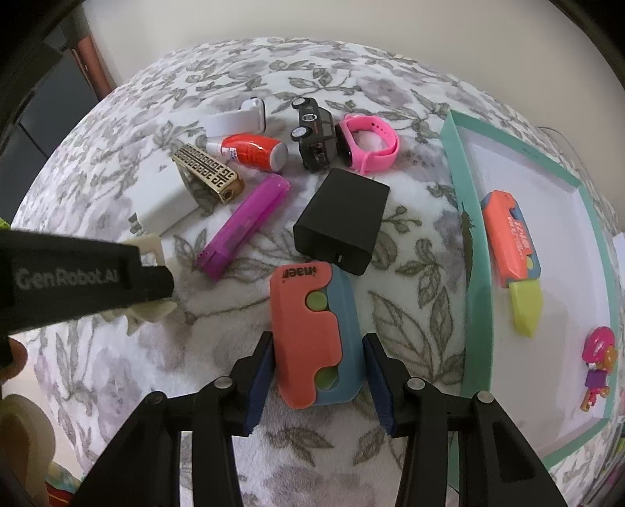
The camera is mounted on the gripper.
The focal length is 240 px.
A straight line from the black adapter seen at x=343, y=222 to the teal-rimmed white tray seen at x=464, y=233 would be 4 in long.
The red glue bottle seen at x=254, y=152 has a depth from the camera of 6 in.
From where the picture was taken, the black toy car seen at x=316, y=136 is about 5 in away.
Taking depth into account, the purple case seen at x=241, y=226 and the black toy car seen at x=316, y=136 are 3 in apart.
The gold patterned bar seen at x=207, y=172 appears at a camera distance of 6 in.
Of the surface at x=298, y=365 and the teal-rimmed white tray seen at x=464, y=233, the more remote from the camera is the teal-rimmed white tray seen at x=464, y=233.
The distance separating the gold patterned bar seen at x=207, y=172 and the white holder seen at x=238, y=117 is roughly 2 in.
